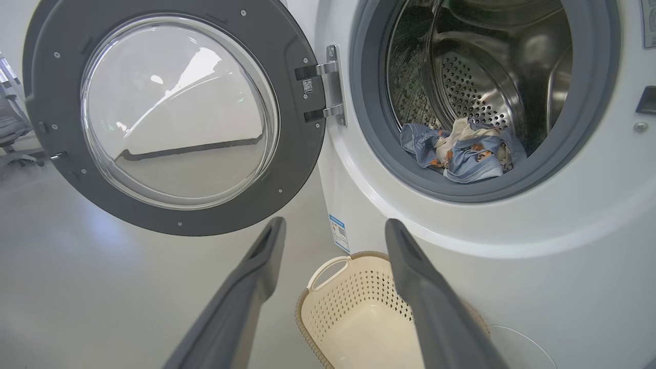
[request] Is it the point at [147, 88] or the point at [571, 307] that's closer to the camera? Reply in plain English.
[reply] The point at [571, 307] is nearer.
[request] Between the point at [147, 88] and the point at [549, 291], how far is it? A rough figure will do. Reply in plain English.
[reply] ~57 centimeters
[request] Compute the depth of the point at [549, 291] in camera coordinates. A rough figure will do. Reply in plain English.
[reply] The depth is 28 centimeters.
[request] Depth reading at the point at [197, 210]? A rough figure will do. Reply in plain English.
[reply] The point at [197, 210] sits about 45 centimeters away.
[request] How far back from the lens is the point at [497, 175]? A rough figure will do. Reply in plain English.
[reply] 33 centimeters, roughly.
